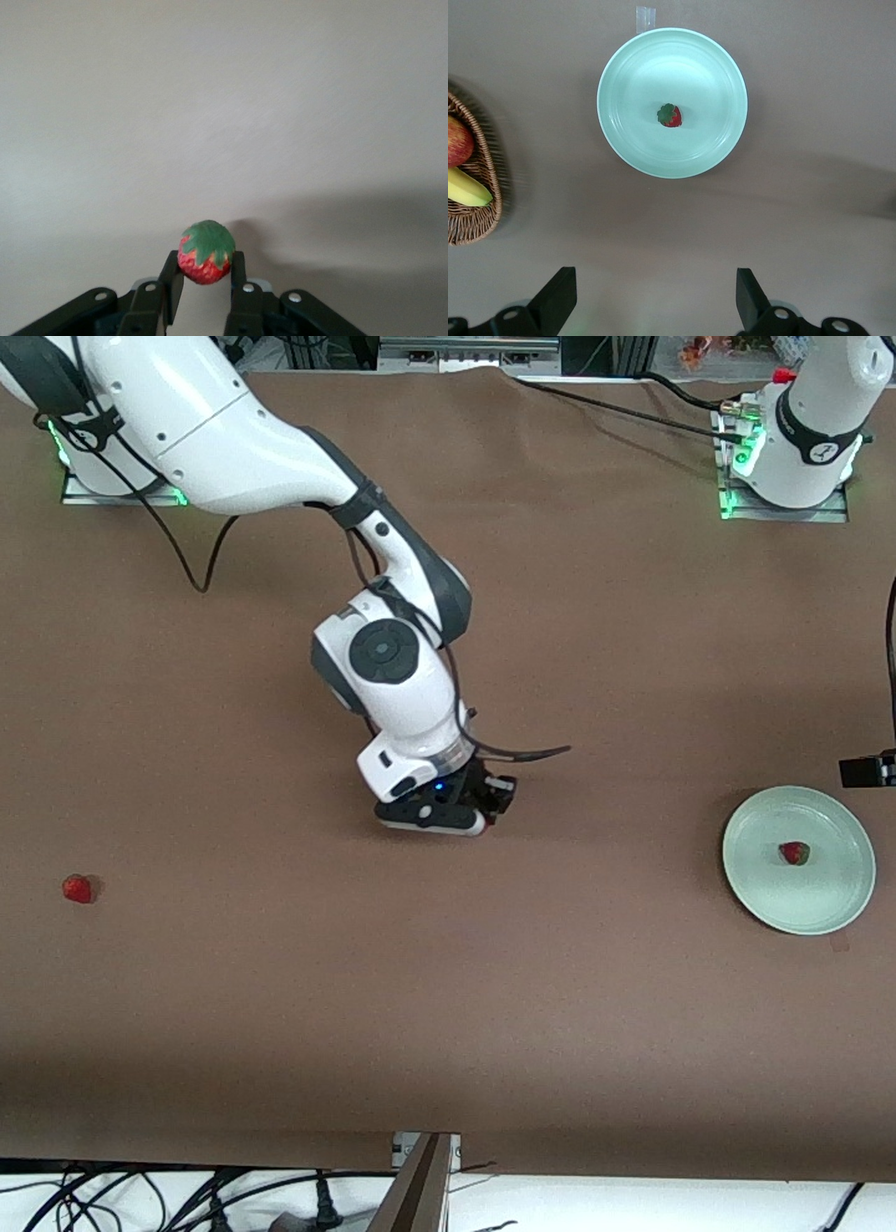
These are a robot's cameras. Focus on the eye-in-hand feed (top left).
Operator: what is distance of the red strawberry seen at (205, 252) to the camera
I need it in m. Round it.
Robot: around 0.14m
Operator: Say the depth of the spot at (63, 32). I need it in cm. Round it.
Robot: around 22cm
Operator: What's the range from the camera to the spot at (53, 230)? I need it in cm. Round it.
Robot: around 23cm
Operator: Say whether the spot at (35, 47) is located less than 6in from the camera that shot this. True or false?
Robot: false
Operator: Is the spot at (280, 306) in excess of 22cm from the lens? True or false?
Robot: false
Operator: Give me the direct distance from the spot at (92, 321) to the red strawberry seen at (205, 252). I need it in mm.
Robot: around 55mm
